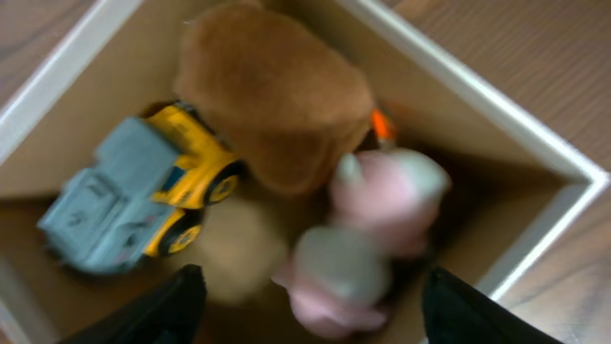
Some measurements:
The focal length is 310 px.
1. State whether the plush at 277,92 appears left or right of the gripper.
left
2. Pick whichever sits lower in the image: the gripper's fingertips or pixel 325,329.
pixel 325,329
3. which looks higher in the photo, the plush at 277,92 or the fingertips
the plush at 277,92
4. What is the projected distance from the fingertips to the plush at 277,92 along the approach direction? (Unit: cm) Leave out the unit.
6.8
